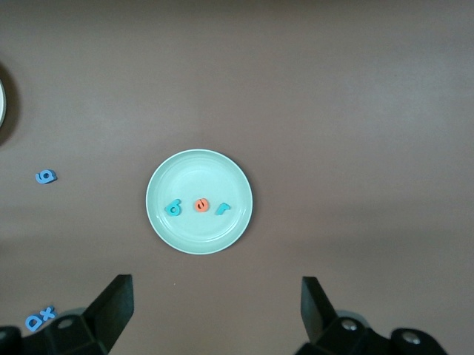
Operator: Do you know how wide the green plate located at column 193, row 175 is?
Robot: 199 mm
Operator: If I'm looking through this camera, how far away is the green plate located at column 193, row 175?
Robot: 550 mm
